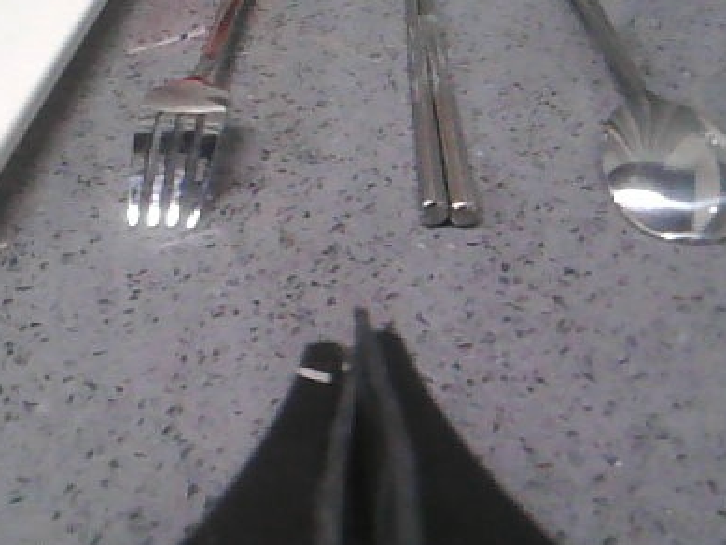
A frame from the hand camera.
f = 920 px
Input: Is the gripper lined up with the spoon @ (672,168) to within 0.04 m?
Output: No.
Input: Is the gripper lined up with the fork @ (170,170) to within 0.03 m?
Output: No.
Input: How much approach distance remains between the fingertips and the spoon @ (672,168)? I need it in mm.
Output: 139 mm.
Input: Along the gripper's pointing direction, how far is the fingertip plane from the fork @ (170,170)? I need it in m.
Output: 0.123 m.
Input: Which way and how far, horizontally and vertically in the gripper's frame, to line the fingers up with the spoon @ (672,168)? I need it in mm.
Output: Right: 87 mm; down: 21 mm.
